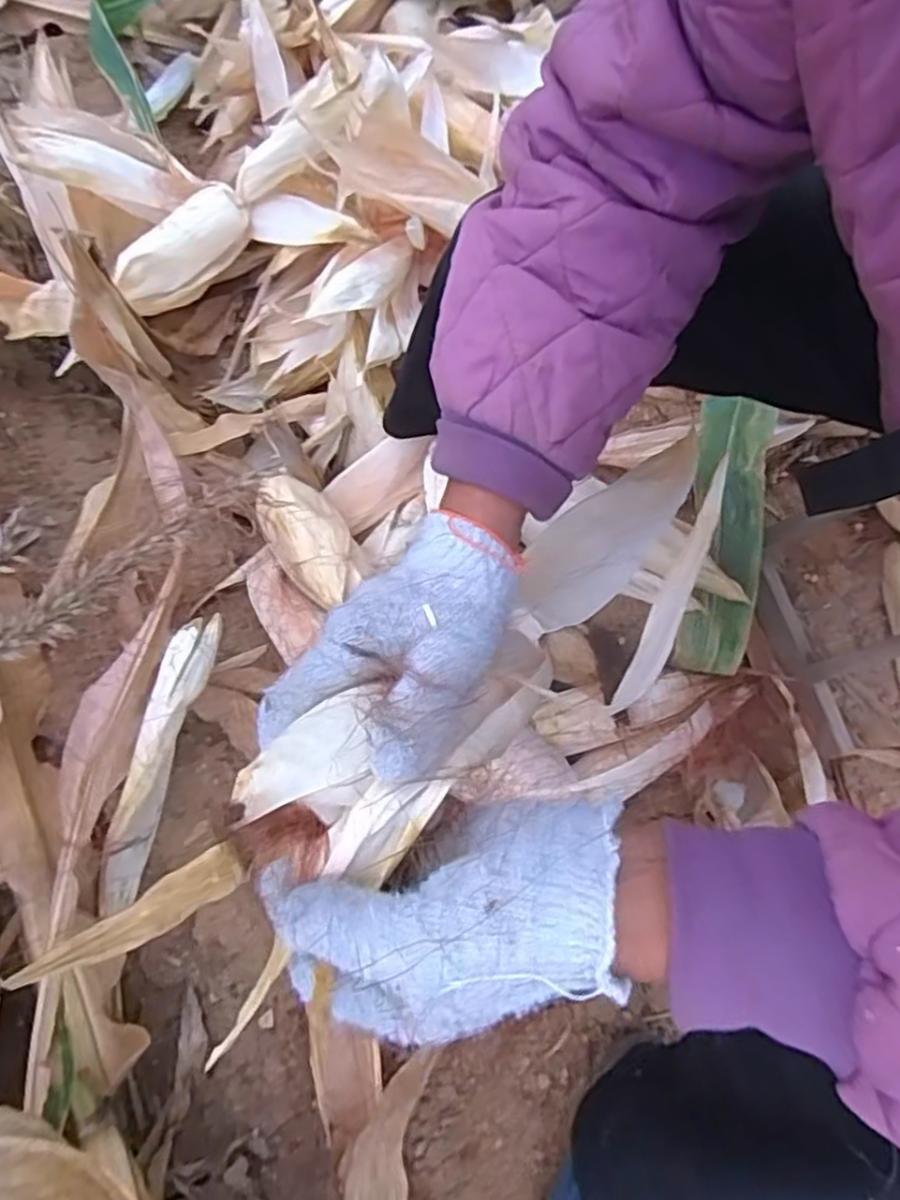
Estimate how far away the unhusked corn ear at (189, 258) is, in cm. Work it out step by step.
Endpoints: (127, 303), (246, 208)
Physical size ≈ 17.3 cm
Apparent size = √((246 - 127)² + (303 - 208)²) = 152 px
Focal length ≈ 700 px
Depth = focal length · physical size / apparent size = 700 · 17.3 / 152 = 79.7 cm
